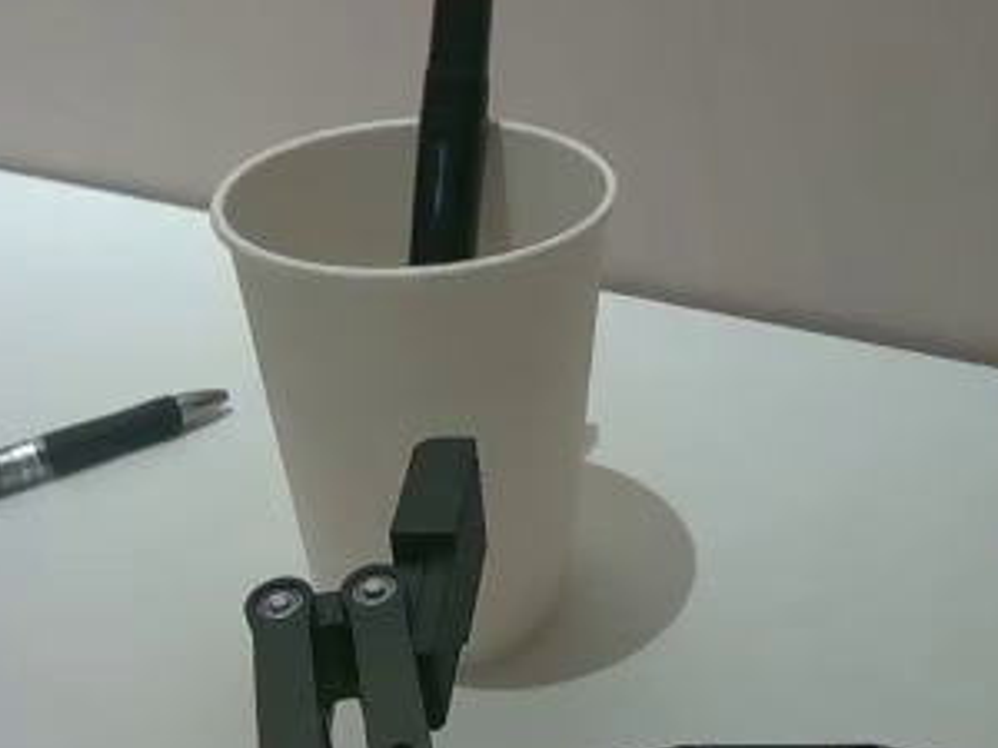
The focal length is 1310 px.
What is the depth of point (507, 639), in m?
0.310
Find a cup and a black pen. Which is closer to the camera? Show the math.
Cup: pixel (387, 354), depth ≈ 25.7 cm
Black pen: pixel (4, 470), depth ≈ 36.6 cm
Comparison: 25.7 < 36.6
Answer: cup
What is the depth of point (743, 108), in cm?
44.7
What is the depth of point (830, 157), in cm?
44.3
